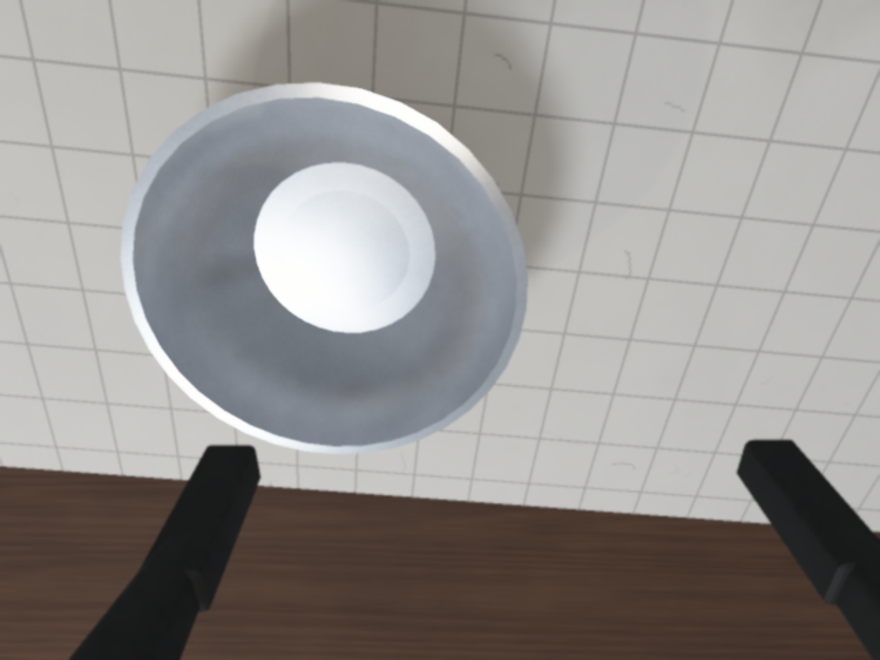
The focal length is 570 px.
The distance between the lens and the bowl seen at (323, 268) is 19.1 centimeters.
The off-center distance of the bowl from the gripper centerline is 4.7 centimeters to the left.
The side offset from the fingertips to pixel (256, 341) works out to 7.1 centimeters to the left.
The gripper's remaining advance to be level with pixel (620, 583) is 11.3 centimeters.
Before approaching pixel (620, 583), the arm must first move 7.7 centimeters to the right and 17.2 centimeters down.
For the fingers to line up with pixel (402, 246), the hand should shift 2.1 centimeters to the left.
